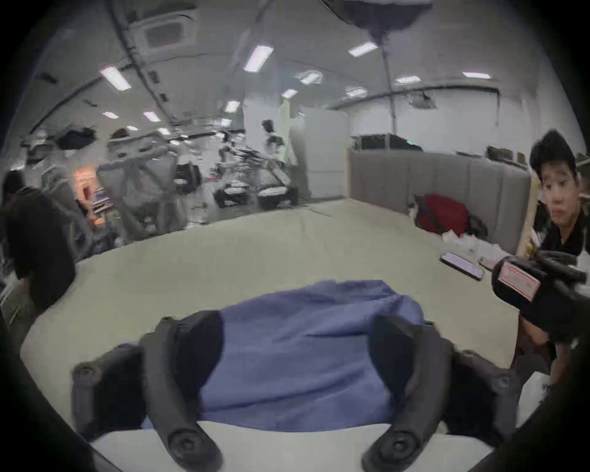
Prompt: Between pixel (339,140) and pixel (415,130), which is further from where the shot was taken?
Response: pixel (415,130)

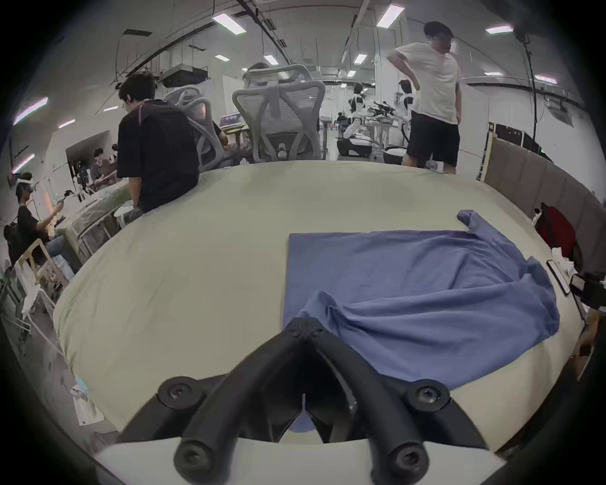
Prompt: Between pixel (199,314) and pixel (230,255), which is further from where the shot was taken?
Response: pixel (230,255)

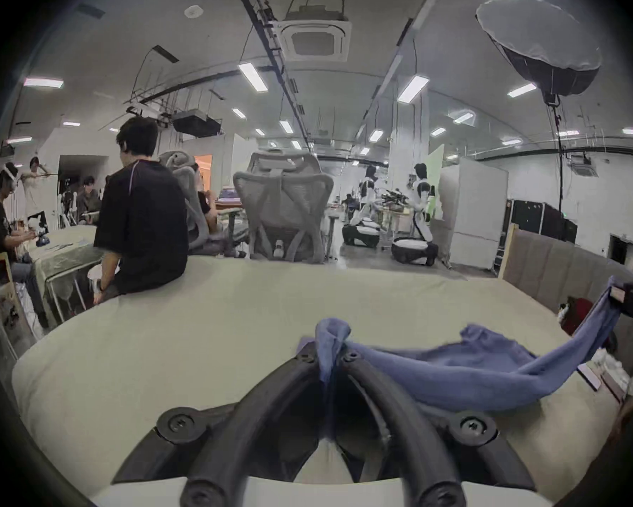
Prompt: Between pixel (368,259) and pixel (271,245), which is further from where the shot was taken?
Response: pixel (368,259)

